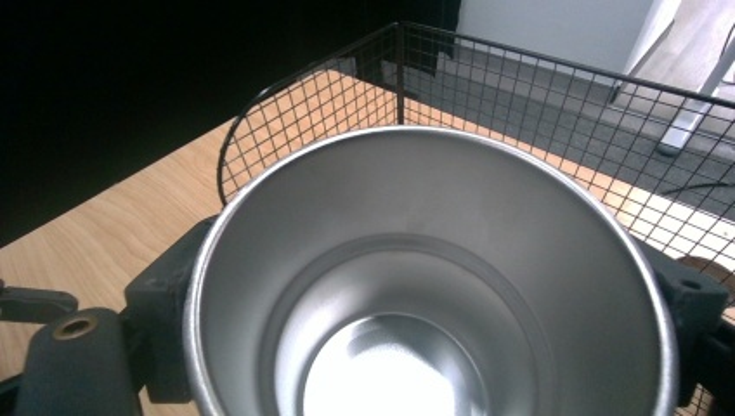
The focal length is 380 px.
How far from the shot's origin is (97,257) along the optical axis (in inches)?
15.03

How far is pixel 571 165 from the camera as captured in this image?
1.378 feet

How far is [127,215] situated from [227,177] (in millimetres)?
116

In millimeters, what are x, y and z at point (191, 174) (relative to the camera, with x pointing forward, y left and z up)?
(461, 215, 41)

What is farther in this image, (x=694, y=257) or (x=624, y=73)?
(x=624, y=73)

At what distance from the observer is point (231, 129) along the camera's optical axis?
0.819 feet

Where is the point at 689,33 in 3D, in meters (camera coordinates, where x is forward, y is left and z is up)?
(1.881, -1.617, 0.872)

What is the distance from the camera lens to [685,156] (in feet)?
4.067

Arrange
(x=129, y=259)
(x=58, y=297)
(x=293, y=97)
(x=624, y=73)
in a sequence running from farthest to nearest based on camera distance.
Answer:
(x=624, y=73) → (x=293, y=97) → (x=129, y=259) → (x=58, y=297)

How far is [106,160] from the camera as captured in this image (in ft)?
3.068

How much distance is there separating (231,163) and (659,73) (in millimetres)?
1981

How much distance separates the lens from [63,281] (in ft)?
1.197

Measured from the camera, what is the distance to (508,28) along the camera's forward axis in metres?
1.651

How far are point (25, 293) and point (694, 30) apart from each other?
8.806ft

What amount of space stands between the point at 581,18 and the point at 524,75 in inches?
11.28

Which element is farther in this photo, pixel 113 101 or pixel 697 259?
pixel 113 101

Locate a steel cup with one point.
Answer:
(425, 286)

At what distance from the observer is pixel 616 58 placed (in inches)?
57.86
